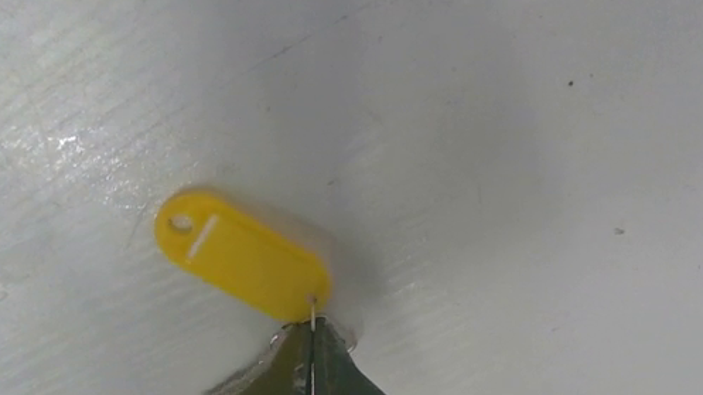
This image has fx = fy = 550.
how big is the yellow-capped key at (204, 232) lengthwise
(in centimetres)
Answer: 5.1 centimetres
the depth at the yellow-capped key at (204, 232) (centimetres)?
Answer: 13.8 centimetres
